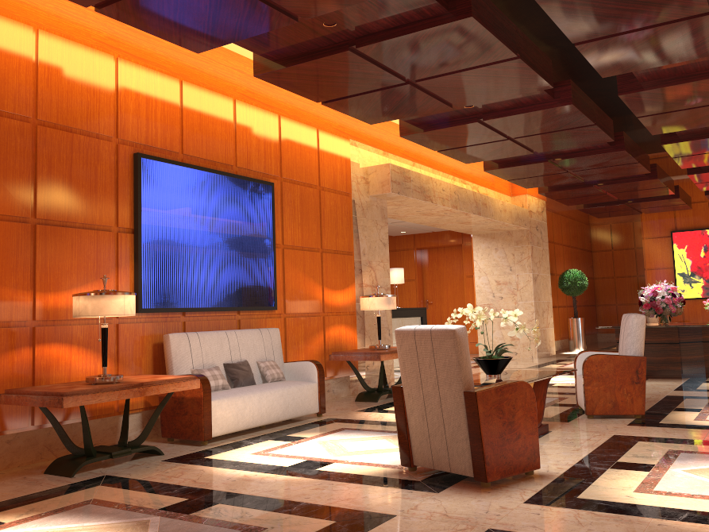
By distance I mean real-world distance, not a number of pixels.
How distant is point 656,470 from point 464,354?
150 cm

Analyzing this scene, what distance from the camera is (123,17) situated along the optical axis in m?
5.09

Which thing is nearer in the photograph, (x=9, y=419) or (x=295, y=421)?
(x=9, y=419)

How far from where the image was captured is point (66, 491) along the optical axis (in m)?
4.47

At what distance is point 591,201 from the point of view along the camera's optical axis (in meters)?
15.1

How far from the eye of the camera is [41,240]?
18.0 ft

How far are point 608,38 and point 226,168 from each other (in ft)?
12.8

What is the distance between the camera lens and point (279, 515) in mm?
3778

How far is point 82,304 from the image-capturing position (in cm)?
507

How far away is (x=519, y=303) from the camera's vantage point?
1517 cm

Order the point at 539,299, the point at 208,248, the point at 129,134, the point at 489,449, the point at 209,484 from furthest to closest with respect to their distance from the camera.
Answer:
the point at 539,299 → the point at 208,248 → the point at 129,134 → the point at 209,484 → the point at 489,449

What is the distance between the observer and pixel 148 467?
5.13 meters

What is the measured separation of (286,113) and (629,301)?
1521 centimetres

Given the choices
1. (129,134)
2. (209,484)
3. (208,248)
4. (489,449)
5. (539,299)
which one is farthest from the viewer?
(539,299)

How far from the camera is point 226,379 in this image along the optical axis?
22.1 feet

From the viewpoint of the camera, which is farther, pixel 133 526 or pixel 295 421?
pixel 295 421

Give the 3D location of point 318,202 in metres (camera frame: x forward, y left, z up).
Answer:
(8.87, 0.45, 0.81)

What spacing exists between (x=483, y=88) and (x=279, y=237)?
2824 millimetres

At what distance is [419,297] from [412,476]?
1348 cm

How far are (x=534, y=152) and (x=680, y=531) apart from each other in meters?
7.94

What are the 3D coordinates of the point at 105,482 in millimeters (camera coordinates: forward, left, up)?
(4684, 1648, -1433)

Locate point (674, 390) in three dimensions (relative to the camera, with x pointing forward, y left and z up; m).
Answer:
(8.69, -3.88, -1.50)
